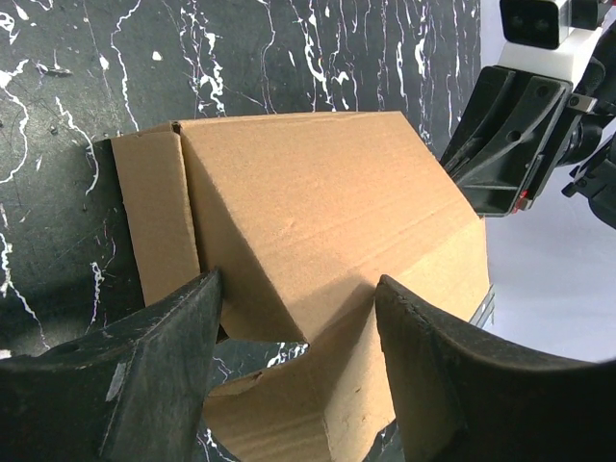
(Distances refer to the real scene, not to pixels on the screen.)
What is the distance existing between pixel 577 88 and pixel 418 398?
0.321 m

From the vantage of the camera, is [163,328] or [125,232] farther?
[125,232]

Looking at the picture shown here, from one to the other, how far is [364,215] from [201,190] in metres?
0.071

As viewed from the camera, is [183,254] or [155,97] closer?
[183,254]

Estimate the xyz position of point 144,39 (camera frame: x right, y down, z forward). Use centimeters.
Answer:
(-7.4, -9.2, 17.7)

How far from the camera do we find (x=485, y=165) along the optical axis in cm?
26.3

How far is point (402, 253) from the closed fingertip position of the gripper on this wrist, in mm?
54

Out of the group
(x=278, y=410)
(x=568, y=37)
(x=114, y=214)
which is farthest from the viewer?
(x=568, y=37)

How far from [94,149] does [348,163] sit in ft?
0.371

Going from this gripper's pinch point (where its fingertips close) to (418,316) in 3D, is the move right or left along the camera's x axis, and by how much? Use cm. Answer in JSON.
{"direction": "right", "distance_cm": 3.2}

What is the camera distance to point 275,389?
0.127 metres

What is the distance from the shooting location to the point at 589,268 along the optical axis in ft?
2.090

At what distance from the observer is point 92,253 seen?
16.7 cm

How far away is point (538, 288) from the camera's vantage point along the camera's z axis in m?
0.700

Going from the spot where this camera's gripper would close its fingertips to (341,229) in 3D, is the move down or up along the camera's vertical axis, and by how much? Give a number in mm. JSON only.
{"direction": "up", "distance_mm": 21}

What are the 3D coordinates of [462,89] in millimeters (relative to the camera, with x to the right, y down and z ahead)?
(226, -202, 526)

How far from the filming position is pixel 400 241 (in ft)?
0.570

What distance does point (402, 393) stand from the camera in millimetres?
108

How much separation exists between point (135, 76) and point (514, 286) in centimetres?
75.8

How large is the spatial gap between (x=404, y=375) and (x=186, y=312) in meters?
0.064

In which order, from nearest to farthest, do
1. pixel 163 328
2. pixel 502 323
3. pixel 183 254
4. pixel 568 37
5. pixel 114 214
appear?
pixel 163 328 → pixel 183 254 → pixel 114 214 → pixel 568 37 → pixel 502 323

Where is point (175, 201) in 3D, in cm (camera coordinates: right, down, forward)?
(-4.8, -1.2, 14.3)

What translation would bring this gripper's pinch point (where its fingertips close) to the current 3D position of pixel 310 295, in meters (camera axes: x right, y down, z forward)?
(0.005, 0.003, -0.016)

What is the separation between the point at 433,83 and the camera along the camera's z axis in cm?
44.7

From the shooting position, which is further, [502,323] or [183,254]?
[502,323]

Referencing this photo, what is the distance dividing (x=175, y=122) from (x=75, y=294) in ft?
0.294

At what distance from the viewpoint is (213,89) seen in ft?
0.685
